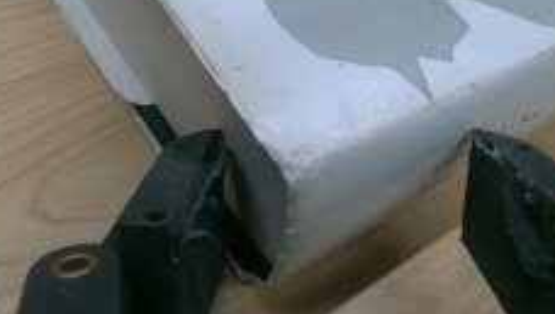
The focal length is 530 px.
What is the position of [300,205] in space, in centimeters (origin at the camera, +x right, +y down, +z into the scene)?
(0.3, 0.7, 7.9)

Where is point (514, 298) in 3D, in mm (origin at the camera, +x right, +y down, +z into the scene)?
(35, 21, 77)

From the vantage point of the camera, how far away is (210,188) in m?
0.079

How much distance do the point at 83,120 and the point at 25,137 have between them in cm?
1.3

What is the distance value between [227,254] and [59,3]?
8.9cm

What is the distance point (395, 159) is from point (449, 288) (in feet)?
0.156

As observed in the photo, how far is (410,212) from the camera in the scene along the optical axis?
0.128 meters

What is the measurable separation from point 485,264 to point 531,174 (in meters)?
0.019

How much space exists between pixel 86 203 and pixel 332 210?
2.18 inches

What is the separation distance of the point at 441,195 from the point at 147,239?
0.267 ft

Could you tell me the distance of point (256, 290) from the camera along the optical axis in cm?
10.8

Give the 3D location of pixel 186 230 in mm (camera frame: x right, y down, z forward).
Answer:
(-12, 9, 69)

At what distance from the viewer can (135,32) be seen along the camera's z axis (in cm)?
10.4

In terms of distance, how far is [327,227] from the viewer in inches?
3.47

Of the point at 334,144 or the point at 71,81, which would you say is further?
the point at 71,81

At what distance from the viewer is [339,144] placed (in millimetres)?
80

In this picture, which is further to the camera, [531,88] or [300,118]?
[531,88]

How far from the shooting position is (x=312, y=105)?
0.083 m

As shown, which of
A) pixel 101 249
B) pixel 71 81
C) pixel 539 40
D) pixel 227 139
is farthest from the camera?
pixel 71 81

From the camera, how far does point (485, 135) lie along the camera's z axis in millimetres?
91

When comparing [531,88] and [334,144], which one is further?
[531,88]

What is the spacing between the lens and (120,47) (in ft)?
0.412

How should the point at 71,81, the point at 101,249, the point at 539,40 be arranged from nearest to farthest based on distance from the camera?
1. the point at 101,249
2. the point at 539,40
3. the point at 71,81
